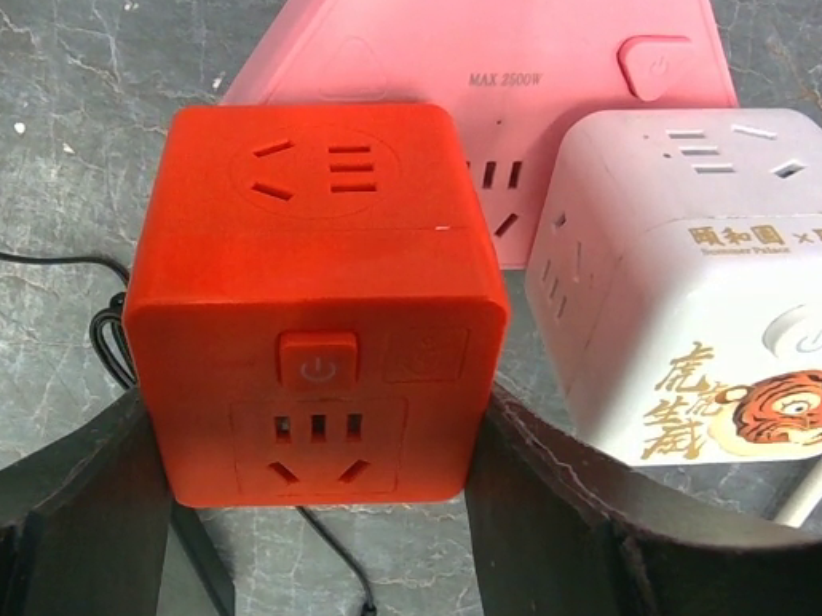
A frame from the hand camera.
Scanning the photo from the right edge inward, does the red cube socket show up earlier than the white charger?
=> No
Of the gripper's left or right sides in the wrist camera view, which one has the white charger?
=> Right
